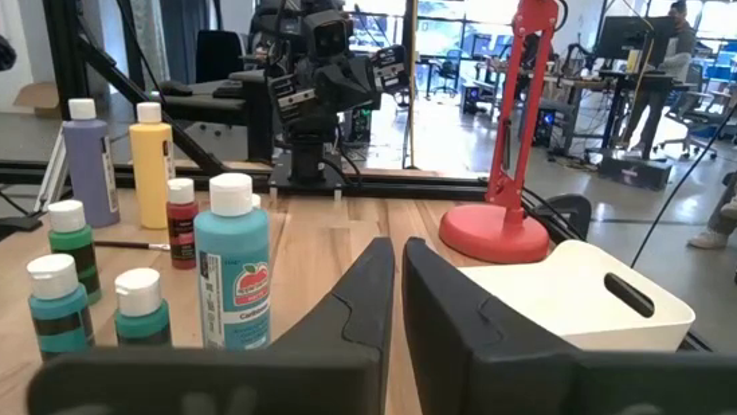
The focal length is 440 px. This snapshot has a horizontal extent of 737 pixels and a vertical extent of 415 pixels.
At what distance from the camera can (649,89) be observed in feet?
12.70

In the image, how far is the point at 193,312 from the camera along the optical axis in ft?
1.37

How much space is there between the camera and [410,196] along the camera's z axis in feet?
2.52

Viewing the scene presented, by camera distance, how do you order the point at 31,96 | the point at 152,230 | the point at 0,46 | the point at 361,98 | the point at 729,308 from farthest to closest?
the point at 31,96
the point at 729,308
the point at 0,46
the point at 152,230
the point at 361,98

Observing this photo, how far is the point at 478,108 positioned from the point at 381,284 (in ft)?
18.51

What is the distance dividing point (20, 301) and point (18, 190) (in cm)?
40.6

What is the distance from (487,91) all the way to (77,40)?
16.760 feet

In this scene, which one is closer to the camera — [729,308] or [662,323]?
[662,323]

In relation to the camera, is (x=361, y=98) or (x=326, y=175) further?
(x=326, y=175)

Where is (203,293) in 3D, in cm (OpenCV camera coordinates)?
(-11.5, 6.0, 30.2)

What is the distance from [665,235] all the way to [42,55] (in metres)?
6.16

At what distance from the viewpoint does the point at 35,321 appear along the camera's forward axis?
0.967 feet

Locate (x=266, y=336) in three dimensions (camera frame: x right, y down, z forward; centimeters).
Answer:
(-7.6, 9.6, 32.4)

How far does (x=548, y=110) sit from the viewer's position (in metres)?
5.01

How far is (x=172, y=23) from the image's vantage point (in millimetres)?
5068

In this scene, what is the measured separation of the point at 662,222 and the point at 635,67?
5.270ft

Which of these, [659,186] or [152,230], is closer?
[152,230]

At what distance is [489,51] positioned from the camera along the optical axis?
5.15 m

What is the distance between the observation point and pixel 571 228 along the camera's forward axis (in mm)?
637

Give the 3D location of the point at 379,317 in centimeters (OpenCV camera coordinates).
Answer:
(0.2, 1.7, 6.8)

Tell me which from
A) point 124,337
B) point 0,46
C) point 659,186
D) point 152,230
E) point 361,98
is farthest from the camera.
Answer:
point 659,186

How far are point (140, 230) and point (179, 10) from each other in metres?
5.48

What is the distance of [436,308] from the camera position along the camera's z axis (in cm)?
7.7
